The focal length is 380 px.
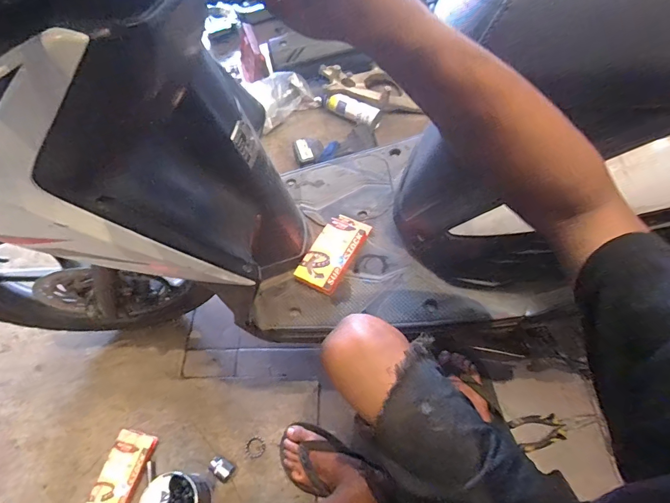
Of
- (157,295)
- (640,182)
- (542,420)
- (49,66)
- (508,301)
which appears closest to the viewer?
(49,66)

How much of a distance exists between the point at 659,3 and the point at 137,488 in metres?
1.296

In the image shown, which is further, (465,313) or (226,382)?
(226,382)

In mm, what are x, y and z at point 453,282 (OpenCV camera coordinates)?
(193, 51, 627)

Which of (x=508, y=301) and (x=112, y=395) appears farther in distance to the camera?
(x=112, y=395)

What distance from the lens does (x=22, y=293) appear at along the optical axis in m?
0.759

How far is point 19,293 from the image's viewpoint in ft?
2.484

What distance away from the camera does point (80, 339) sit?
0.993 metres

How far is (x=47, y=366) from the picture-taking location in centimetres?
96.7

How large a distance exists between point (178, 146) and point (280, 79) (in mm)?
1139

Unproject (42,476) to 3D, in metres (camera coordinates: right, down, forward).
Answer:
(-0.639, 0.491, 0.840)

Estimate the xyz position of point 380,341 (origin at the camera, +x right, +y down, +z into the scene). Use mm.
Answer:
(61, 119, 511)

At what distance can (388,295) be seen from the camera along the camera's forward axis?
657 millimetres

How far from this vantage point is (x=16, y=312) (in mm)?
789

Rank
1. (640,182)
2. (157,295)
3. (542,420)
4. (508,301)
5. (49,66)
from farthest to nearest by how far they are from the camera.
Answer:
1. (542,420)
2. (157,295)
3. (508,301)
4. (640,182)
5. (49,66)

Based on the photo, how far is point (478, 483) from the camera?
45.9 centimetres

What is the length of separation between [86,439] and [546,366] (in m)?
1.081

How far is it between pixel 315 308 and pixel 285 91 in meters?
1.067

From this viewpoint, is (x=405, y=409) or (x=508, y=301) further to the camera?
(x=508, y=301)

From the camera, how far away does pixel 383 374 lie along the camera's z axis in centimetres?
49.0

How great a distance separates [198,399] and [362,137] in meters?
0.951

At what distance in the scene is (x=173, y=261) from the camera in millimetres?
416

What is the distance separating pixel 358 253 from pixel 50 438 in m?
0.836
